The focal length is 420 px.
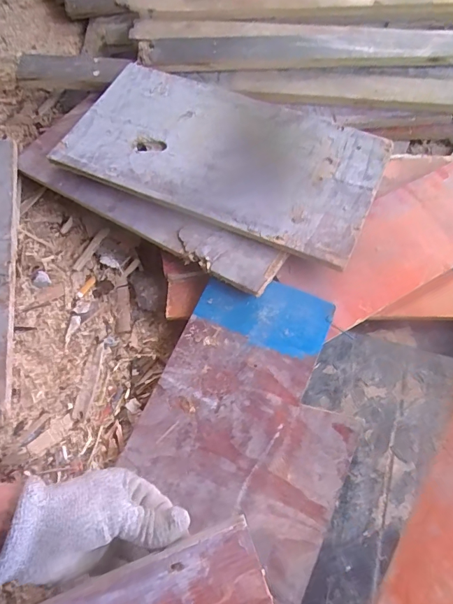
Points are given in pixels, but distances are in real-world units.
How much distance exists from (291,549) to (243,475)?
86 millimetres

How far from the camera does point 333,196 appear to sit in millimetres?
570

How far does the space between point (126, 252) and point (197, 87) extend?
11.51 inches

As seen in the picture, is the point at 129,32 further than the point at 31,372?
Yes

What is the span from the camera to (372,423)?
1.658 ft

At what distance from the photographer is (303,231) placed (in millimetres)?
550

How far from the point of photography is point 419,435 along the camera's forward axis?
19.47 inches

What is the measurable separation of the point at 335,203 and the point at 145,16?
52.8 centimetres

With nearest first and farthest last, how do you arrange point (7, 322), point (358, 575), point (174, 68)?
point (358, 575) < point (7, 322) < point (174, 68)

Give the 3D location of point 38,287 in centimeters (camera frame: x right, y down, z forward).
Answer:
(-26.7, -2.0, 59.8)

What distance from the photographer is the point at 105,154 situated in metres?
0.616

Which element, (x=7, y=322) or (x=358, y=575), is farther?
(x=7, y=322)

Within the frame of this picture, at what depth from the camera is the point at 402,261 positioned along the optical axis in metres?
0.565

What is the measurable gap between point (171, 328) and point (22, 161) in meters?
0.362

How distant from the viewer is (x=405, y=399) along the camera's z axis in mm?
514

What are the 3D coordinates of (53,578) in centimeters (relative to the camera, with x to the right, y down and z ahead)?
(-12.9, 20.6, 31.4)

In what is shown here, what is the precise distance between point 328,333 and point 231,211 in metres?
0.205

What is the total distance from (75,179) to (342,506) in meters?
0.558

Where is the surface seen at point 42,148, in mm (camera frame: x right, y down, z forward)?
(-288, -241, 664)

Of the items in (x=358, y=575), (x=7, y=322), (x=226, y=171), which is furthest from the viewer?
(x=226, y=171)

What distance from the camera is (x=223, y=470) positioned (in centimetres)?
47.1

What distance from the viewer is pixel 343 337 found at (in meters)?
0.555

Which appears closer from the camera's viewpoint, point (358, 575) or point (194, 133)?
point (358, 575)
